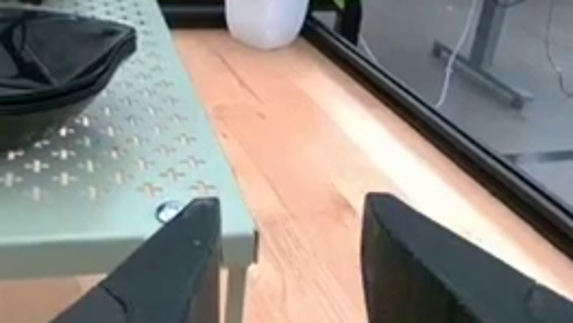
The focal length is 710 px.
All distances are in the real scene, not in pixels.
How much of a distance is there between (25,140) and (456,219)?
1.125 feet

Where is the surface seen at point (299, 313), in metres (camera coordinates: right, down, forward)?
(0.006, 0.080, 0.386)

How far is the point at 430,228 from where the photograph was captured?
0.094 meters

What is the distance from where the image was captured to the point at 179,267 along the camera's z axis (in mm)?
78

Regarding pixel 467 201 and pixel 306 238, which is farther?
pixel 467 201

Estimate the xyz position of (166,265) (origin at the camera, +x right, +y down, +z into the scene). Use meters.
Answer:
(-0.014, 0.011, 0.078)

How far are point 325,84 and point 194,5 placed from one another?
0.201 meters

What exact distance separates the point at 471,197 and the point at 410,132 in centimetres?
10.9

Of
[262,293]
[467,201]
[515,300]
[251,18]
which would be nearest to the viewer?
[515,300]

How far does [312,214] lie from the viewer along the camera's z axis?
47.9 cm

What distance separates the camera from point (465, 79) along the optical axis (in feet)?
10.877

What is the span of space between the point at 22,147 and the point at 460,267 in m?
0.178

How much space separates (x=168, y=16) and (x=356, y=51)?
0.703ft

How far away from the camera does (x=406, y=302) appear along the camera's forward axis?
87 mm

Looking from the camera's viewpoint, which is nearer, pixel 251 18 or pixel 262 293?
pixel 262 293

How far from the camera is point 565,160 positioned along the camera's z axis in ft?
8.878

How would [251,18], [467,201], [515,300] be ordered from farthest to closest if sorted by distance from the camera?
[251,18], [467,201], [515,300]

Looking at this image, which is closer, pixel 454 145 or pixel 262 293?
pixel 262 293

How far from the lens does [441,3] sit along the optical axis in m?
4.317

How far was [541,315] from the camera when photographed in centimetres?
7.1

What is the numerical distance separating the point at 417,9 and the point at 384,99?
144.09 inches

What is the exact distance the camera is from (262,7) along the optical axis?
73.1cm

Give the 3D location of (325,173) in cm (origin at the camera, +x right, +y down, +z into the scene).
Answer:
(2.8, 0.8, 53.3)
